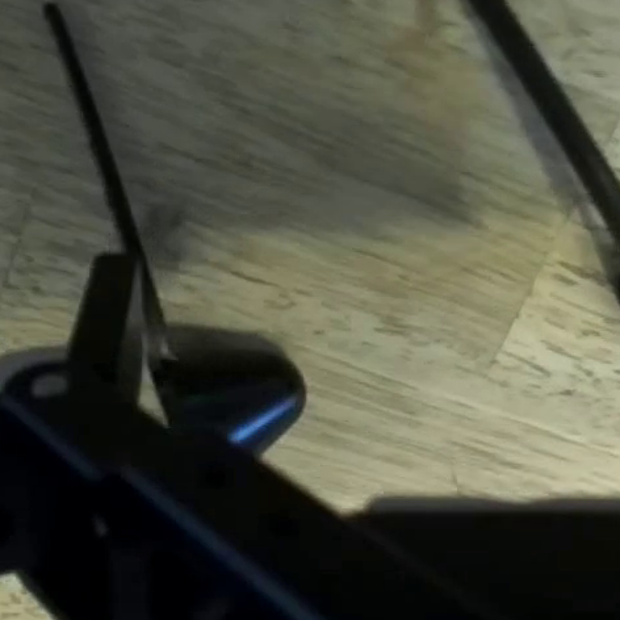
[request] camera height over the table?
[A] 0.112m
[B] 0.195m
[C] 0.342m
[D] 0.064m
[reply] [B] 0.195m
